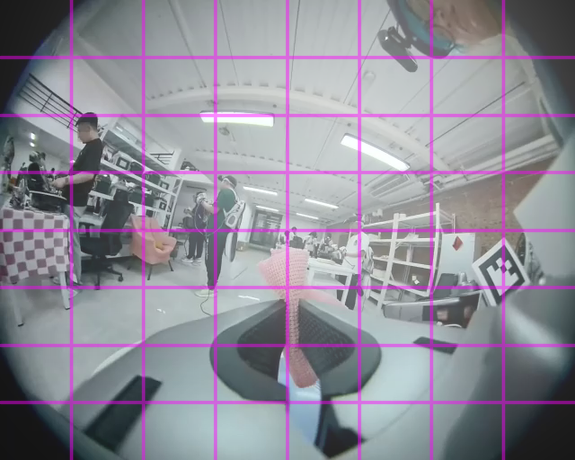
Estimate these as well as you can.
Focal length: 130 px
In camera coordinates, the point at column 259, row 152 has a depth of 10 ft.
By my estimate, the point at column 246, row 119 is 5 ft from the camera.
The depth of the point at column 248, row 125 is 7 ft.
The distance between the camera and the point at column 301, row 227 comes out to 17 ft.
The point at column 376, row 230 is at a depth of 11 ft.
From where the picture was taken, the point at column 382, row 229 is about 11 ft away.
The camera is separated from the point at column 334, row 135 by 7 ft.
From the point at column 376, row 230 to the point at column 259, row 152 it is 12 ft.
